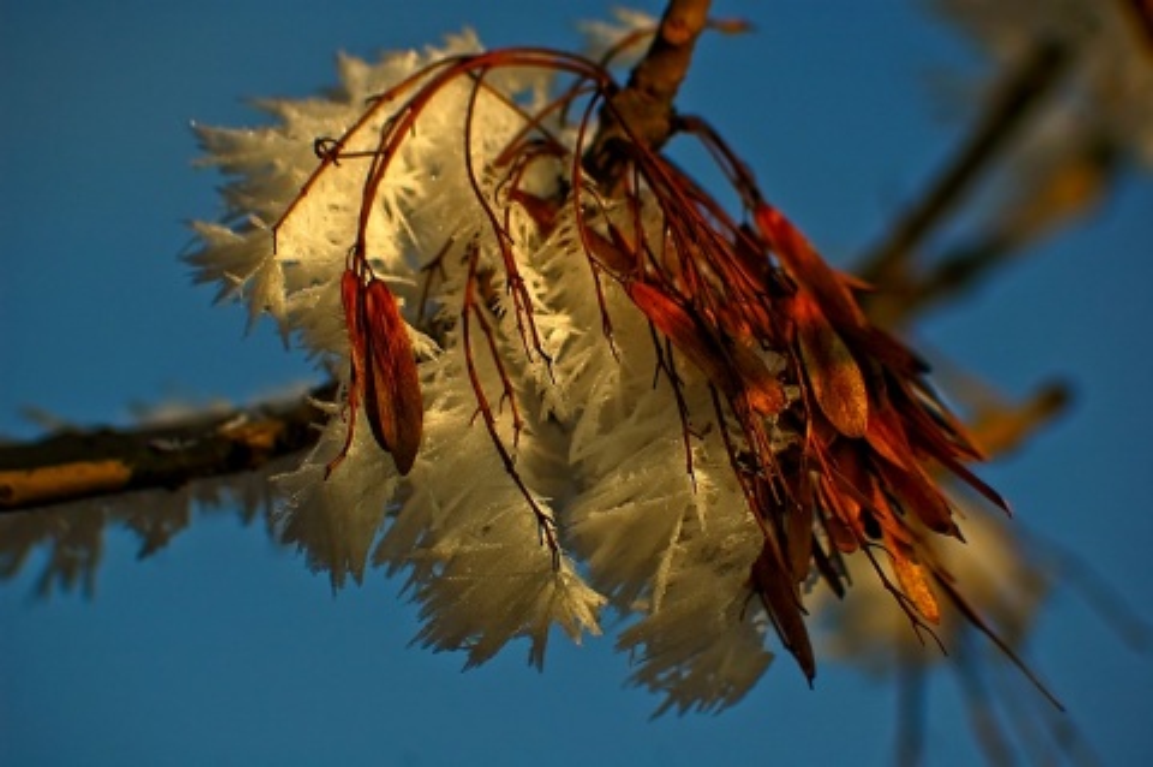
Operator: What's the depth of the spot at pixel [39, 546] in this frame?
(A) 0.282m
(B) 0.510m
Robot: B
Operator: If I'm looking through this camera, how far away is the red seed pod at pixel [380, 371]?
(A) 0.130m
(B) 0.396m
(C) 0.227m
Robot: B
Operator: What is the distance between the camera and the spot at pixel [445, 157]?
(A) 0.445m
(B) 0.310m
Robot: A
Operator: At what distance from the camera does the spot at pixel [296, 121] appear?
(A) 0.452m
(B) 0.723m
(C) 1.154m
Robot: A
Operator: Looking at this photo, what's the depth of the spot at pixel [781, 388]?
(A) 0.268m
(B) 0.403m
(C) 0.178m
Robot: B
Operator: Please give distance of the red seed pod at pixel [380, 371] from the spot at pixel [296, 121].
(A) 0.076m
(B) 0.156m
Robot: A
